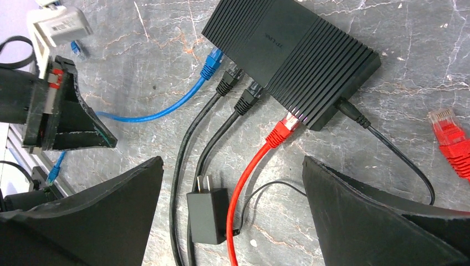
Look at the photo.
**Question:** Which direction, right or left from the camera's perspective, does the red plug travel if someone pushes it directly away from the black adapter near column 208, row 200?
**Answer:** right

**Question:** If the image were flipped top-to-bottom, would the black adapter lie to the left or right of the red plug?
**Answer:** left

**Question:** If you rotated this photo by 180 degrees, would the black adapter be the lower of the two, compared with the red plug?
**Answer:** no

**Question:** Using a depth slice that isolates whichever of the black adapter and the red plug is nearer, would the slice contain the red plug?
**Answer:** yes

